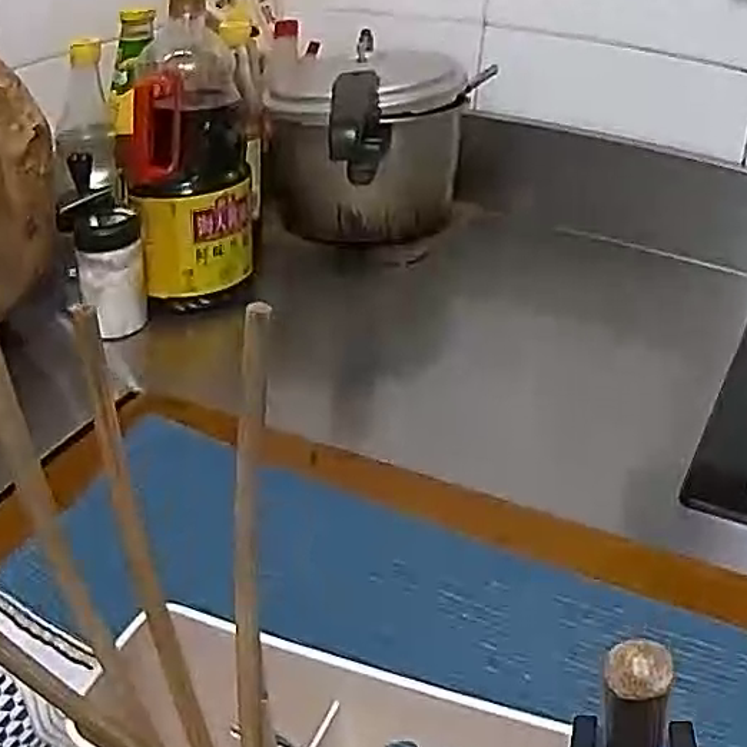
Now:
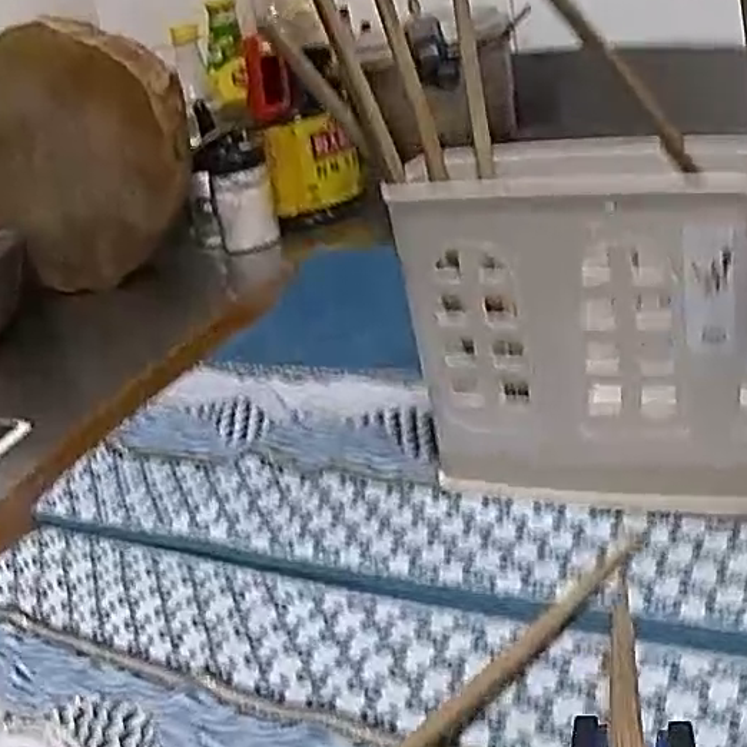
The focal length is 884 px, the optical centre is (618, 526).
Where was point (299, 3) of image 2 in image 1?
[216, 44]
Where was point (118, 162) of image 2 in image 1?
out of view
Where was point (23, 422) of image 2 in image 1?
out of view
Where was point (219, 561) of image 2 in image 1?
out of view
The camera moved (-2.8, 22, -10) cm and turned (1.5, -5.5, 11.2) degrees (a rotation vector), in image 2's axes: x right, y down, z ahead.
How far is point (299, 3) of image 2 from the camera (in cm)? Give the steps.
Same point in image 1: (216, 44)
Lens distortion: too large to triangulate
Estimated depth ~ 77.5 cm
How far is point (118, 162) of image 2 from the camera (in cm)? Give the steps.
Same point in image 1: out of view, so can't triangulate
Estimated depth ~ 69.3 cm
